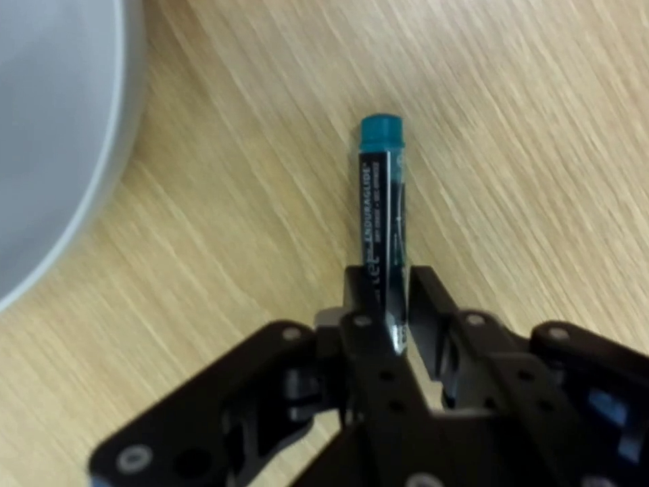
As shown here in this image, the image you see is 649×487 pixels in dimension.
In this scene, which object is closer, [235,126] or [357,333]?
[357,333]

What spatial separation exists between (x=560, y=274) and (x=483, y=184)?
4.7 centimetres

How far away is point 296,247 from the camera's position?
0.19 m

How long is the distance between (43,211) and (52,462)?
0.12 m

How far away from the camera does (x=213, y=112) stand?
0.18 metres

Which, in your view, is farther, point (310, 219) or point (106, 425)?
point (106, 425)

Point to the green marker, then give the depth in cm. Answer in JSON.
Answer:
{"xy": [380, 203], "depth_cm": 17.0}

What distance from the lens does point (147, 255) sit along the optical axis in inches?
7.44

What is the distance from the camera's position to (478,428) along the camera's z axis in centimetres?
9.3

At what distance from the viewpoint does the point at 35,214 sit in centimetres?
17.1

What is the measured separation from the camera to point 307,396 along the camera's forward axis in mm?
121

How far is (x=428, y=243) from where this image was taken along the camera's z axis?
189mm

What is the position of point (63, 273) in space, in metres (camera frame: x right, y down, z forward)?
(-0.103, 0.012, 0.190)

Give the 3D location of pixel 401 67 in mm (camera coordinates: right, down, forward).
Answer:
(27, -61, 174)

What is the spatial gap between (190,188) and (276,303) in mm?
55

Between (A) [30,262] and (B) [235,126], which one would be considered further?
(B) [235,126]

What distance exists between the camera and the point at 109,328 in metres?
0.20

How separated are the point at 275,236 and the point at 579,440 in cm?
12.7
